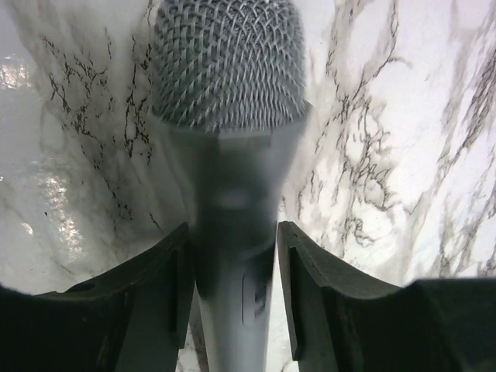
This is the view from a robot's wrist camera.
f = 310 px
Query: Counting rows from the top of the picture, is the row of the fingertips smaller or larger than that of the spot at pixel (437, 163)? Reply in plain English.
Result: The row number is larger for the fingertips.
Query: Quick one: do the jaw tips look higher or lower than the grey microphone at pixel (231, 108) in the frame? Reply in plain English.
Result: In the frame, the jaw tips appear lower than the grey microphone at pixel (231, 108).
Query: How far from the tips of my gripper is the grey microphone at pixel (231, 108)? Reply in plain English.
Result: roughly 7.0 cm
